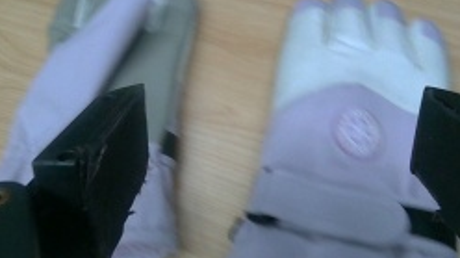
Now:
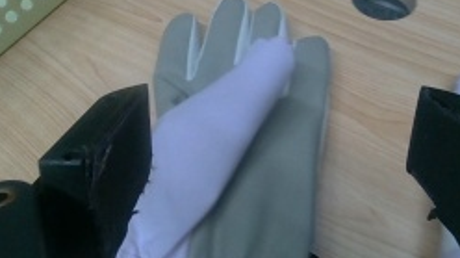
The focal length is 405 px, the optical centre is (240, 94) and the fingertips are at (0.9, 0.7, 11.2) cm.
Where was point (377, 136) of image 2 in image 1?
[235, 56]
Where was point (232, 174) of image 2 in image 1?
[105, 84]
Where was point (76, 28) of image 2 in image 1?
out of view
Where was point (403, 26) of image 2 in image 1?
out of view
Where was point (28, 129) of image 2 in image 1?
out of view
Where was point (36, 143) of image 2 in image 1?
out of view
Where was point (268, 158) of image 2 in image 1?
[135, 71]
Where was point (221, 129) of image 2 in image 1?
[94, 51]
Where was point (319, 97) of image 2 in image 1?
[182, 28]
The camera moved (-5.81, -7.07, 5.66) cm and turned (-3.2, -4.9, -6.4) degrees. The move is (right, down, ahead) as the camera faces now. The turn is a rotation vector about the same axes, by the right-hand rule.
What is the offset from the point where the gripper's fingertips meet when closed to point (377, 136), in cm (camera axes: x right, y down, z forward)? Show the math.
Same point in image 1: (235, 56)
Lens distortion: small
With the camera's turn undone = (235, 56) rotated by (3.2, 4.9, 6.4) degrees = (275, 35)
Disparity in x = 275 − 377 = -102 px
Pixels from centre = 275 − 240 = 35 px
Depth = (focal length × move right − pixels from centre × move ahead) / disparity = (405 × (-5.81) − 35 × 5.66) / (-102) = (-2353.05 − 198.1) / (-102) = -2551.15 / (-102) = 25.0 cm
Right of the camera = (x − centre x) × depth / focal length = (377 − 240) × 25.0 / 405 = 8.5 cm
Down from the camera = (y − centre y) × depth / focal length = (136 − 94) × 25.0 / 405 = 2.6 cm
From the fingertips = (right, down, depth) − fingertips = (8.5, 2.6, 25.0) − (0.9, 0.7, 11.2) = (7.6, 1.9, 13.8) cm
Between the fingers? no
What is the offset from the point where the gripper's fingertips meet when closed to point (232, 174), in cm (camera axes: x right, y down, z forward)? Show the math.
Same point in image 1: (105, 84)
Lens distortion: small
With the camera's turn undone = (105, 84) rotated by (3.2, 4.9, 6.4) degrees = (145, 49)
Disparity in y = 49 − 174 = -125 px
Pixels from centre = 49 − 94 = -45 px
Depth = (focal length × move down − pixels from centre × move ahead) / disparity = (405 × (-7.07) − (-45) × 5.66) / (-125) = (-2863.35 − (-254.7)) / (-125) = -2608.65 / (-125) = 20.9 cm
Right of the camera = (x − centre x) × depth / focal length = (232 − 240) × 20.9 / 405 = -0.4 cm
Down from the camera = (y − centre y) × depth / focal length = (174 − 94) × 20.9 / 405 = 4.1 cm
From the fingertips = (right, down, depth) − fingertips = (-0.4, 4.1, 20.9) − (0.9, 0.7, 11.2) = (-1.3, 3.4, 9.7) cm
Between the fingers? no
